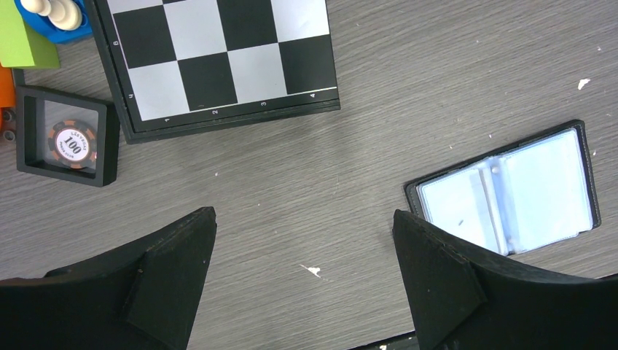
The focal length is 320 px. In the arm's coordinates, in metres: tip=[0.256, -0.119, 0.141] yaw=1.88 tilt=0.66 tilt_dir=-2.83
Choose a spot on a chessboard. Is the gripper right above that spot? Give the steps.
Chessboard: pixel (217, 63)
Where the gripper would land: (304, 166)
Error right in the image ≈ -0.060 m
Error up in the image ≈ 0.079 m
Image right, in the arm's axes = (cos(yaw), sin(yaw)) = (cos(1.88), sin(1.88)) = (-0.304, 0.953)
Image up, in the arm's axes = (-sin(yaw), cos(yaw)) = (-0.953, -0.304)
Move = error right * image right + error up * image up = -0.060 * (-0.304, 0.953) + 0.079 * (-0.953, -0.304) = (-0.057, -0.081) m
Target = tip + move = (0.256, -0.119) + (-0.057, -0.081) = (0.199, -0.200) m
Length of the move = sqrt((-0.057)^2 + (-0.081)^2) = 0.099 m
Lined up (within 0.02 m)? 0.099 >= 0.02, so no
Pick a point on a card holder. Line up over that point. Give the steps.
Card holder: pixel (511, 200)
Where the gripper would land: (304, 166)
Error right in the image ≈ 0.182 m
Error up in the image ≈ -0.030 m
Image right, in the arm's axes = (cos(yaw), sin(yaw)) = (cos(1.88), sin(1.88)) = (-0.304, 0.953)
Image up, in the arm's axes = (-sin(yaw), cos(yaw)) = (-0.953, -0.304)
Move = error right * image right + error up * image up = 0.182 * (-0.304, 0.953) + (-0.030) * (-0.953, -0.304) = (-0.027, 0.183) m
Target = tip + move = (0.256, -0.119) + (-0.027, 0.183) = (0.229, 0.064) m
Length of the move = sqrt((-0.027)^2 + 0.183^2) = 0.185 m
Lined up already (within 0.02 m)? 0.185 >= 0.02, so no
